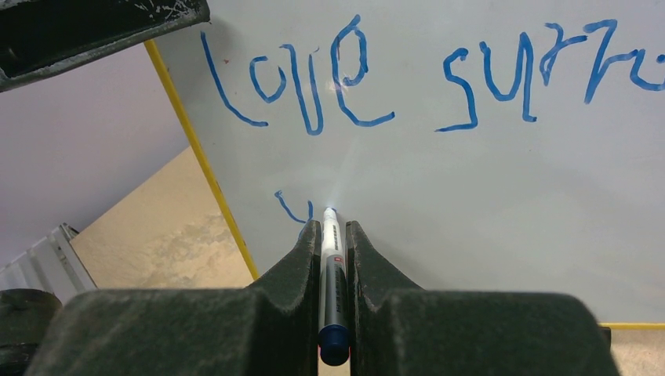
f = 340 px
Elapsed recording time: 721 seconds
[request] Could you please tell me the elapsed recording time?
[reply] The elapsed recording time is 721 seconds.
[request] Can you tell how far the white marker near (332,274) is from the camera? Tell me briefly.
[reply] Its depth is about 10.8 centimetres.
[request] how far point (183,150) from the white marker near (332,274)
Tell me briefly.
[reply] Straight line: 52.1 centimetres.
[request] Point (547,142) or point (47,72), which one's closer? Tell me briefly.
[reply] It looks like point (47,72) is nearer.
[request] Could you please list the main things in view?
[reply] A whiteboard with handwriting, a marker, and black gripper fingers
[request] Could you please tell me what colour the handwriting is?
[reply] Blue
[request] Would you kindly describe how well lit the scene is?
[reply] Fairly bright, with soft lighting
